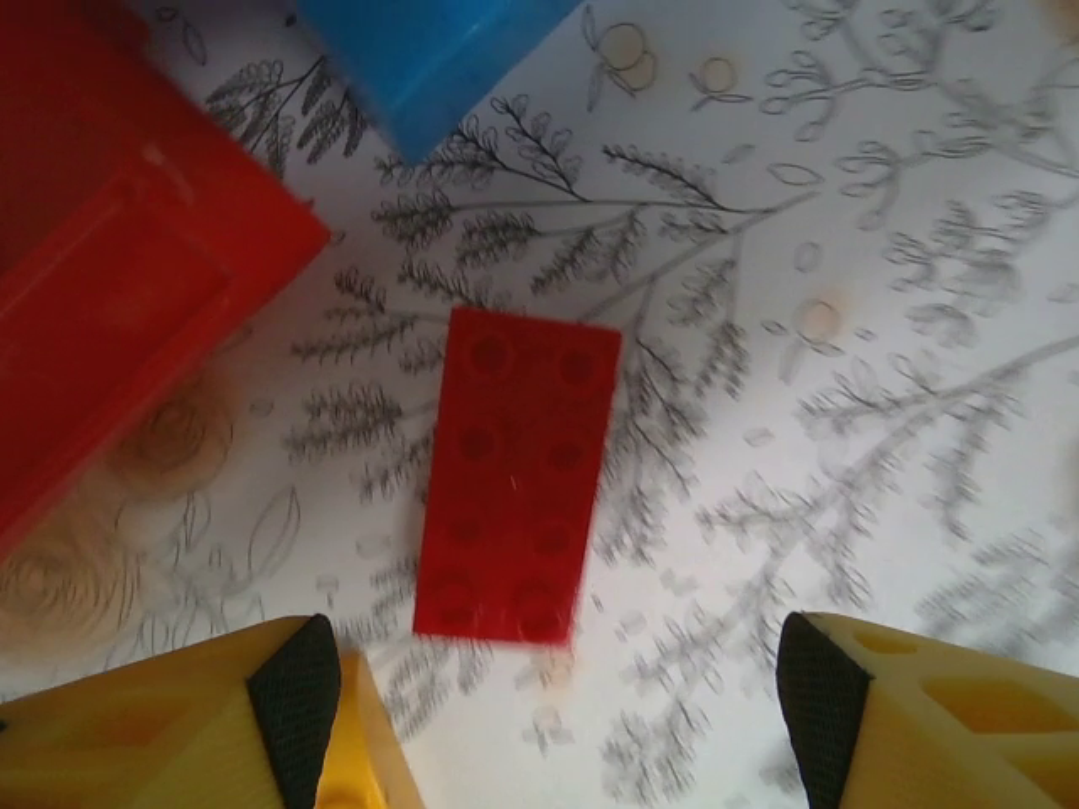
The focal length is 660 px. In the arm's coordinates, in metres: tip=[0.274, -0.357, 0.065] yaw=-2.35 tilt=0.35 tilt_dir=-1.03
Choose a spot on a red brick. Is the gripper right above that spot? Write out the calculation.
Red brick: at (516, 499)
Spot straight below the gripper: (541, 570)
Error right in the image ~ -0.004 m
Error up in the image ~ 0.014 m
Image right, in the arm's axes = (cos(yaw), sin(yaw)) = (cos(-2.35), sin(-2.35)) = (-0.703, -0.711)
Image up, in the arm's axes = (-sin(yaw), cos(yaw)) = (0.711, -0.703)
Move = error right * image right + error up * image up = -0.004 * (-0.703, -0.711) + 0.014 * (0.711, -0.703) = (0.013, -0.007) m
Target = tip + move = (0.274, -0.357) + (0.013, -0.007) = (0.287, -0.364) m
Distance to move = sqrt(0.013**2 + (-0.007)**2) = 0.015 m
Lined up (within 0.02 m)? 0.015 < 0.02, so yes
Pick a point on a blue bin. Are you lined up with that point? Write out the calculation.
Blue bin: at (442, 59)
Spot straight below the gripper: (541, 570)
Error right in the image ~ -0.014 m
Error up in the image ~ 0.078 m
Image right, in the arm's axes = (cos(yaw), sin(yaw)) = (cos(-2.35), sin(-2.35)) = (-0.703, -0.711)
Image up, in the arm's axes = (-sin(yaw), cos(yaw)) = (0.711, -0.703)
Move = error right * image right + error up * image up = -0.014 * (-0.703, -0.711) + 0.078 * (0.711, -0.703) = (0.065, -0.045) m
Target = tip + move = (0.274, -0.357) + (0.065, -0.045) = (0.339, -0.402) m
Distance to move = sqrt(0.065**2 + (-0.045)**2) = 0.079 m
Lined up (within 0.02 m)? 0.079 >= 0.02, so no
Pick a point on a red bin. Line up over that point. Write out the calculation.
Red bin: at (118, 287)
Spot straight below the gripper: (541, 570)
Error right in the image ~ -0.061 m
Error up in the image ~ 0.052 m
Image right, in the arm's axes = (cos(yaw), sin(yaw)) = (cos(-2.35), sin(-2.35)) = (-0.703, -0.711)
Image up, in the arm's axes = (-sin(yaw), cos(yaw)) = (0.711, -0.703)
Move = error right * image right + error up * image up = -0.061 * (-0.703, -0.711) + 0.052 * (0.711, -0.703) = (0.080, 0.007) m
Target = tip + move = (0.274, -0.357) + (0.080, 0.007) = (0.354, -0.350) m
Distance to move = sqrt(0.080**2 + 0.007**2) = 0.080 m
Lined up before moving (within 0.02 m)? 0.080 >= 0.02, so no
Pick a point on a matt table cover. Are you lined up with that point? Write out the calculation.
Matt table cover: at (877, 337)
Spot straight below the gripper: (541, 570)
Error right in the image ~ 0.076 m
Error up in the image ~ 0.043 m
Image right, in the arm's axes = (cos(yaw), sin(yaw)) = (cos(-2.35), sin(-2.35)) = (-0.703, -0.711)
Image up, in the arm's axes = (-sin(yaw), cos(yaw)) = (0.711, -0.703)
Move = error right * image right + error up * image up = 0.076 * (-0.703, -0.711) + 0.043 * (0.711, -0.703) = (-0.023, -0.084) m
Target = tip + move = (0.274, -0.357) + (-0.023, -0.084) = (0.251, -0.441) m
Distance to move = sqrt((-0.023)**2 + (-0.084)**2) = 0.087 m
Lined up (within 0.02 m)? 0.087 >= 0.02, so no
